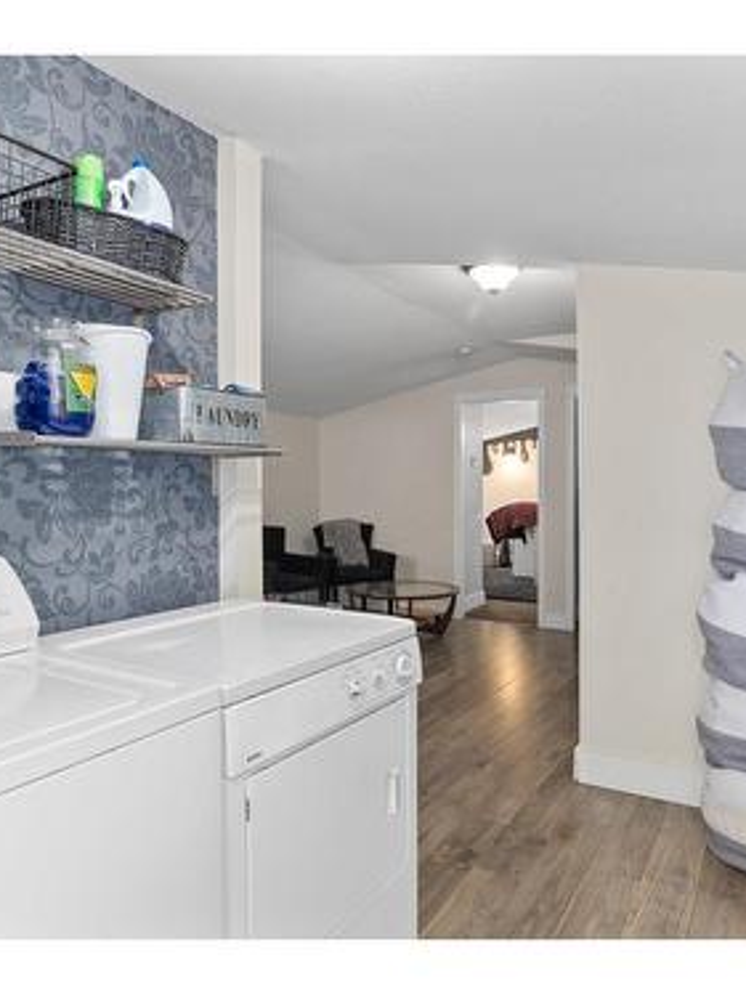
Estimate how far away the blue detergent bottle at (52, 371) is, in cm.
143.9
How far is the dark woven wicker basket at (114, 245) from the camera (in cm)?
147.1
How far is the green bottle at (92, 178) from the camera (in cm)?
146.1
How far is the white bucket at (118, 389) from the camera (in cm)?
149.6
